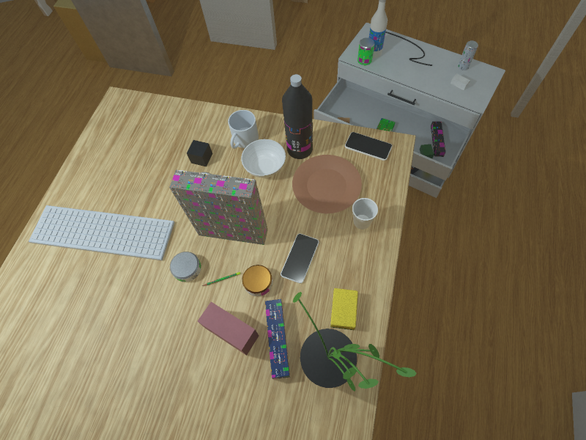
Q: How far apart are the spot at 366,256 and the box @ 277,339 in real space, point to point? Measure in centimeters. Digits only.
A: 35.5
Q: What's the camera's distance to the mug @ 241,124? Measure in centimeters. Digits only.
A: 140.0
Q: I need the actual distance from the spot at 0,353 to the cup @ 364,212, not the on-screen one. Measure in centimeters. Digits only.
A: 110.1
